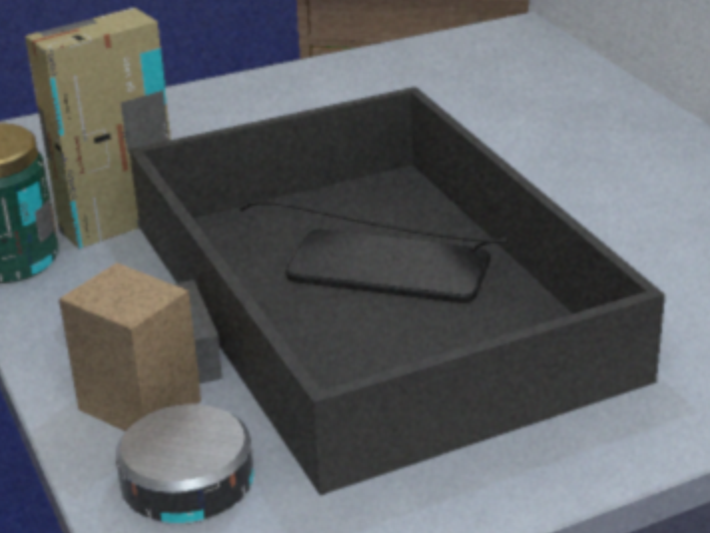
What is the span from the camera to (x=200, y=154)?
3.860 ft

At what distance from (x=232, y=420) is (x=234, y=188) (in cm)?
33.7

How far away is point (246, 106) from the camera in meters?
1.393

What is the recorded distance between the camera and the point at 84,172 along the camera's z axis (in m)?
1.143

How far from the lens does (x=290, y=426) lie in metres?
0.923

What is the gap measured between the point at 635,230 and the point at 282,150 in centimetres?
30.7

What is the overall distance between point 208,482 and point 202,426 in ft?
0.171

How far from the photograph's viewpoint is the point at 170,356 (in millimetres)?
945

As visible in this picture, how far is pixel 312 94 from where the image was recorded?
1.412 m

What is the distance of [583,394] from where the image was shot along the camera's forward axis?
960 millimetres

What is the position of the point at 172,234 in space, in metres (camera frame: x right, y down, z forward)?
(-0.139, -0.024, 1.092)

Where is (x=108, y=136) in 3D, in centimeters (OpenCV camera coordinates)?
(-19.6, -10.3, 114.2)

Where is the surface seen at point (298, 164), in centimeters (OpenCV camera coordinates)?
(-4.9, -8.8, 122.1)

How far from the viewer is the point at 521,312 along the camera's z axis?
1064 millimetres

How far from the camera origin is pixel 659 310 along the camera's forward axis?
3.125 feet

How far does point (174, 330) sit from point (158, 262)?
0.715ft
